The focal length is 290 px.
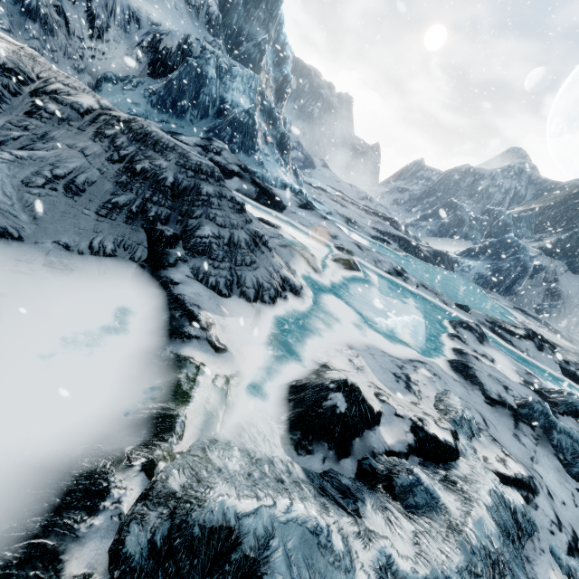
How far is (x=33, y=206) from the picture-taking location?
12.3ft

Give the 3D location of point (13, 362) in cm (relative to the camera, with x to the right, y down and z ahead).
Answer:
(-236, 62, 247)

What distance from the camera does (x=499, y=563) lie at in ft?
7.57

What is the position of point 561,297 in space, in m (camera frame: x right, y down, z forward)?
(27.67, 0.78, 29.47)

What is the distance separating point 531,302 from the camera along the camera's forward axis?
29562 millimetres

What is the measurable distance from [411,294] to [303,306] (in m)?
7.60

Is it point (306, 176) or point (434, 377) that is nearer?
point (434, 377)

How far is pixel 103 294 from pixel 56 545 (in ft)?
8.60

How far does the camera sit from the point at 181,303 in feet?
12.3

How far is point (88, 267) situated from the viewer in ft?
12.0

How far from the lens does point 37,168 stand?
418 cm

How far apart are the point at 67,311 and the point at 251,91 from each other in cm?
1969

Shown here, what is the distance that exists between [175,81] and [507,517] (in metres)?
20.3

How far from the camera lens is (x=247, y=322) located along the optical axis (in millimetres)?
4324

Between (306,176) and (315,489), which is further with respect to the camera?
(306,176)

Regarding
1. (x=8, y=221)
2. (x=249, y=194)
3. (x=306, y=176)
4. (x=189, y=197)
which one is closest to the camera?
(x=8, y=221)

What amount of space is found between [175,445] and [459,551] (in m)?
2.32

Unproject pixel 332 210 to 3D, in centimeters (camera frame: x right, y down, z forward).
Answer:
(309, -569, 2080)

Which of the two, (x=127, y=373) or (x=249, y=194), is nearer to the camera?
(x=127, y=373)

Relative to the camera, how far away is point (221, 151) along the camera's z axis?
12633 millimetres

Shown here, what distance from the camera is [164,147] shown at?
5410mm

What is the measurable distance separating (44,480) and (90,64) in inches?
774

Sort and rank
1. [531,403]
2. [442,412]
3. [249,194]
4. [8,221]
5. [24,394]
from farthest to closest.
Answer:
[249,194], [531,403], [442,412], [8,221], [24,394]
